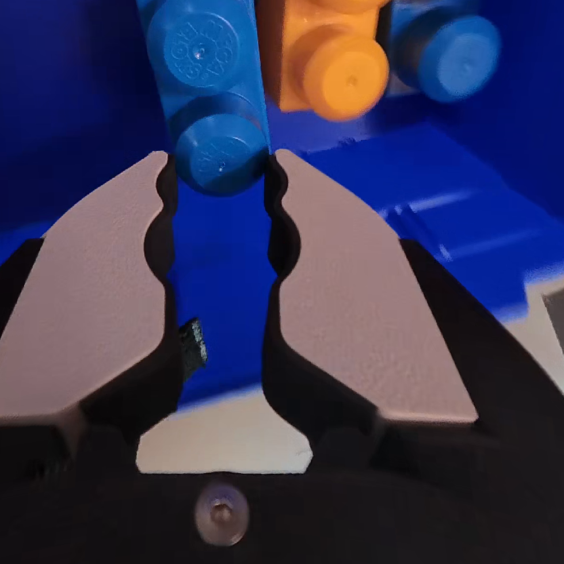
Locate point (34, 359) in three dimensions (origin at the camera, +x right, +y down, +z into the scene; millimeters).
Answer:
(-38, 11, 69)

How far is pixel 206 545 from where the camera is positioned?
53 mm

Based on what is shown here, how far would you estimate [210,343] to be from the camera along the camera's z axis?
0.154 meters

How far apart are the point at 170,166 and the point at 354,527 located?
8.5 cm

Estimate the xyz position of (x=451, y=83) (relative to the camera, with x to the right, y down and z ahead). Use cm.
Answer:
(5.1, -6.2, 14.1)

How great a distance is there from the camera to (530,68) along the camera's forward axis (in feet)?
0.492

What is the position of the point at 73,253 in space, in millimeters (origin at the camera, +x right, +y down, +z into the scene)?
(-41, -6, 86)

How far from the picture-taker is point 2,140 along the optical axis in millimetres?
168

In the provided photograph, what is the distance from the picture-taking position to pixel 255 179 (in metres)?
0.131

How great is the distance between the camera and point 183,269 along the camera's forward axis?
17.3cm

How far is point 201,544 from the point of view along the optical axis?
5.3 cm

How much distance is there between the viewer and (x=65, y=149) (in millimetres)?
178

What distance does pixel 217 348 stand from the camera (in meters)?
0.153
